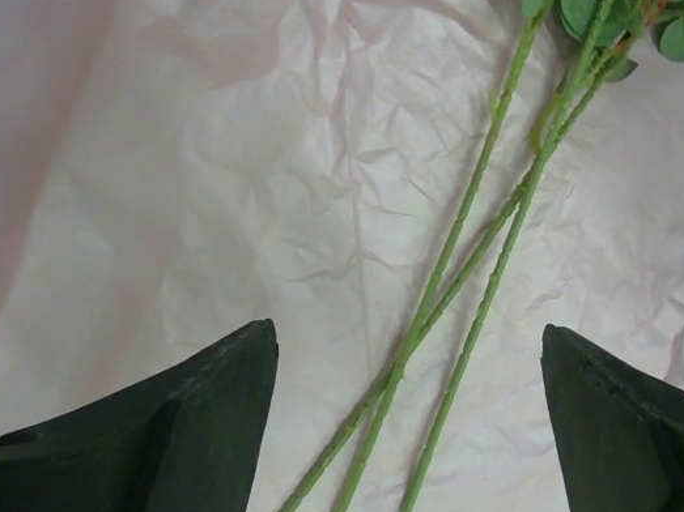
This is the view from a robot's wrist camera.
depth of the surface at (373, 76) Answer: 264 mm
What's the camera's distance to the surface at (365, 361)? Answer: 277 mm
Taking 180 mm as the threshold, is the surface at (314, 128) beyond it from the camera? Answer yes or no. Answer: yes
i need the depth for the surface at (311, 408) Answer: 272 mm
I want to know how far the surface at (311, 408) is from the surface at (368, 308). Answer: 54 mm
Tell me the distance between the surface at (544, 56) and the surface at (268, 427). Answer: 230 mm
What distance separates the surface at (368, 308) from the camera? Answer: 275 mm
